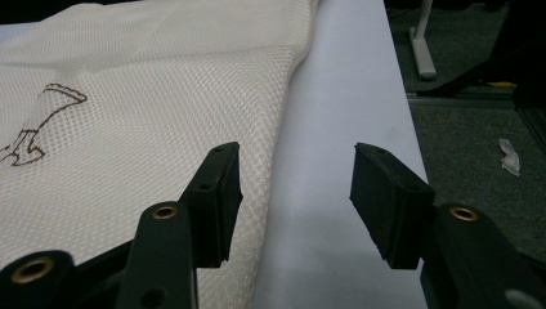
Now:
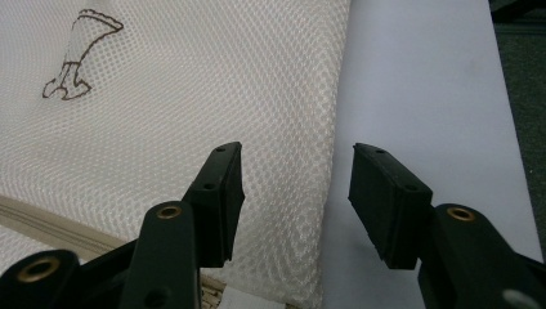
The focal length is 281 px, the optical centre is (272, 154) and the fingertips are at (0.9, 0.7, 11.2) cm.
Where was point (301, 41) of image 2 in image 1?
[242, 112]
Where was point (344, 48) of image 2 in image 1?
[279, 118]
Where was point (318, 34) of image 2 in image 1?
[256, 106]
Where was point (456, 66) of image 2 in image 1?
[379, 132]
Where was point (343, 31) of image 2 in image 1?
[278, 103]
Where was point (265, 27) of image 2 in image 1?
[213, 100]
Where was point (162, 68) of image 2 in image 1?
[119, 136]
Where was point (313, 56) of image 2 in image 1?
[251, 124]
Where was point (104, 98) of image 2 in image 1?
[57, 164]
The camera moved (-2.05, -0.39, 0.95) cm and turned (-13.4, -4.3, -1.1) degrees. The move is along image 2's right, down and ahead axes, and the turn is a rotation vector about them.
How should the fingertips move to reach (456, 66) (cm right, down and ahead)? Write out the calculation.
In image 1: (379, 132)
Lens distortion: small
Corrected for the turn = (379, 132) rotated by (13.4, 4.3, 1.1) degrees = (411, 64)
Disparity in x = 411 − 456 = -45 px
Pixels from centre = 411 − 272 = 139 px
Depth = (focal length × move right − pixels from centre × move ahead) ÷ disparity = (281 × (-2.05) − 139 × 0.95) ÷ (-45) = (-576.05 − 132.05) ÷ (-45) = -708.1 ÷ (-45) = 15.7 cm
Right of the camera = (x − centre x) × depth ÷ focal length = (456 − 272) × 15.7 ÷ 281 = 10.3 cm
Down from the camera = (y − centre y) × depth ÷ focal length = (66 − 154) × 15.7 ÷ 281 = -4.9 cm
From the fingertips = (right, down, depth) − fingertips = (10.3, -4.9, 15.7) − (0.9, 0.7, 11.2) = (9.4, -5.6, 4.5) cm
Between the fingers? no
